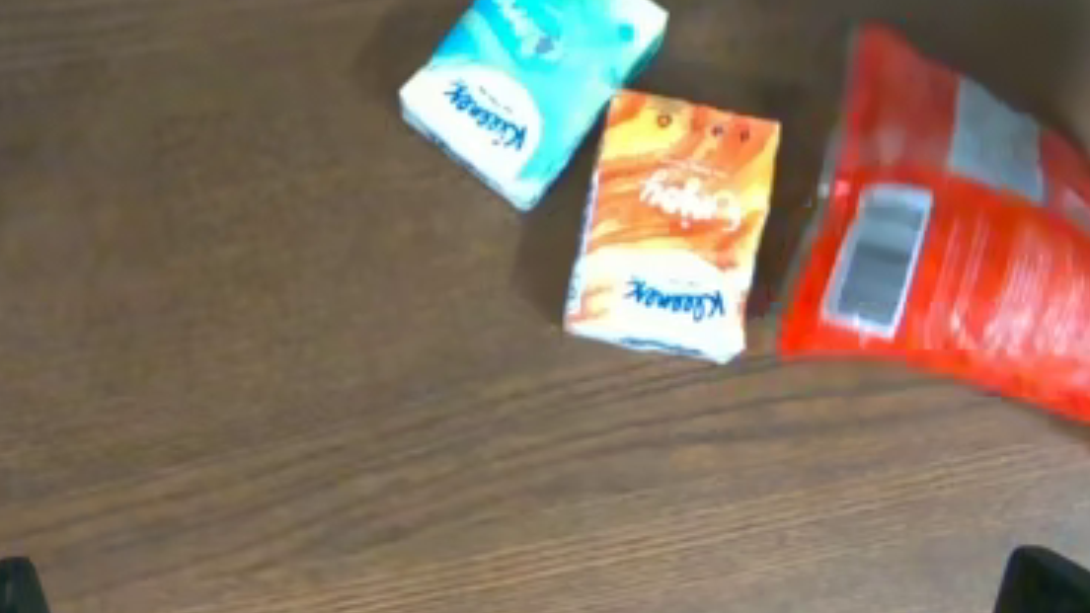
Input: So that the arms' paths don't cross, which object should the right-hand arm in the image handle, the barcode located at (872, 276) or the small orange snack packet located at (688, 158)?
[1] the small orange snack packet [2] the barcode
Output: 2
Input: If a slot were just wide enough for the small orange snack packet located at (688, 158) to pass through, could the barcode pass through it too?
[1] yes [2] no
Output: 1
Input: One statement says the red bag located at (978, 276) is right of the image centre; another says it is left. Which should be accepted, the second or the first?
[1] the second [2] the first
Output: 2
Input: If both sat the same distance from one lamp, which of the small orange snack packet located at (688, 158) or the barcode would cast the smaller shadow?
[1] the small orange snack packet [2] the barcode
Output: 2
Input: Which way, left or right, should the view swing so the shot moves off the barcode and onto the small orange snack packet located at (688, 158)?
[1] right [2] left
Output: 2
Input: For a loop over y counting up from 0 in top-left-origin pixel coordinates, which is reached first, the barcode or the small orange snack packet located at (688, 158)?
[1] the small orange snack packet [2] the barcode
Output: 1
